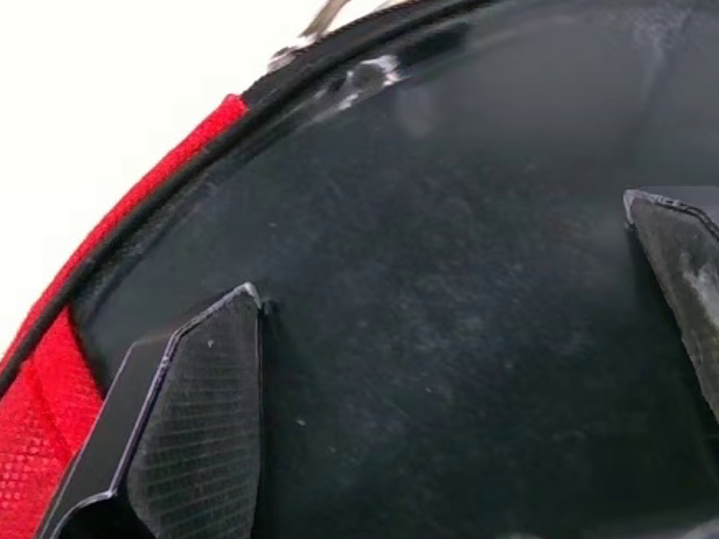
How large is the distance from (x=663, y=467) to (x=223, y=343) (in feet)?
0.19

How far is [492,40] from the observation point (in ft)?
0.38

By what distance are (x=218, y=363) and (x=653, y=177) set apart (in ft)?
0.24

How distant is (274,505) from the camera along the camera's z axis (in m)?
0.09

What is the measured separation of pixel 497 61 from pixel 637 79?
0.96 inches

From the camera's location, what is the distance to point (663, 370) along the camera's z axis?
0.282ft

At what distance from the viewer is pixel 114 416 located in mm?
69

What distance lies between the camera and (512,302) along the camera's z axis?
0.10 metres

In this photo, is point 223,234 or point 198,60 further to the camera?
point 198,60

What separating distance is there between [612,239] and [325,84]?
5.8 centimetres

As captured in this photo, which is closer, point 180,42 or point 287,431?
point 287,431

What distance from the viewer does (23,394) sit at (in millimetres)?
97

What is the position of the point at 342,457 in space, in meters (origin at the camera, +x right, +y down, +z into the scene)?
(-0.002, 0.026, 0.092)

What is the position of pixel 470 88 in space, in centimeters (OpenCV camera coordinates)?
(2.0, -3.3, 11.5)

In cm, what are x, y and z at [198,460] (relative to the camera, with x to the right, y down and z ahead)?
(-1.8, 2.1, 7.4)

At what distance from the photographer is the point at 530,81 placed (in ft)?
0.37

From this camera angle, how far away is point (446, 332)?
0.10m

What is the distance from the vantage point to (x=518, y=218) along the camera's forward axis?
0.10 metres

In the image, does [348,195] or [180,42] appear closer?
[348,195]

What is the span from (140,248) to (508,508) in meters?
0.07

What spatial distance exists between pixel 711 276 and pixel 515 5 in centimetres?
6.8
